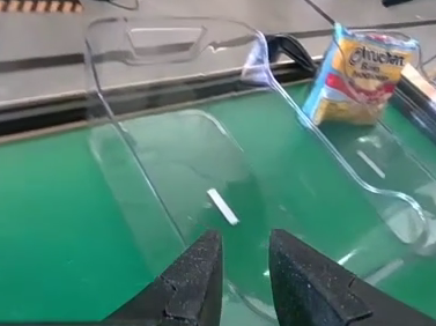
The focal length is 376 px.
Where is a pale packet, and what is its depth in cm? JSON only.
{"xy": [360, 74], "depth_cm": 42.3}
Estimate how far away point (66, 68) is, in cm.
163.2
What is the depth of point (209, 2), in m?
2.458
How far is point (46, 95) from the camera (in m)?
0.342
